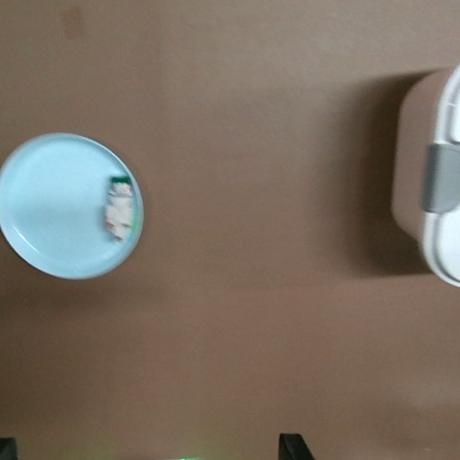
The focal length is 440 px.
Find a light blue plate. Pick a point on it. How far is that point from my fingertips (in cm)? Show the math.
Where the fingertips would meet: at (150, 446), depth: about 16.4 cm
Light blue plate: at (51, 191), depth: about 56.8 cm
Ahead = object depth - fingertip depth = 56.8 - 16.4 = 40.4 cm
Right of the fingertips: about -15.2 cm
Down from the fingertips: about -17.5 cm
Distance = sqrt(ahead^2 + right^2 + down^2) = sqrt(40.4^2 + (-15.2)^2 + (-17.5)^2) = 46.6 cm
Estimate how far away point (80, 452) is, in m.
0.721
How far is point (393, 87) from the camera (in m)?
0.528
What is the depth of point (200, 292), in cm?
62.2
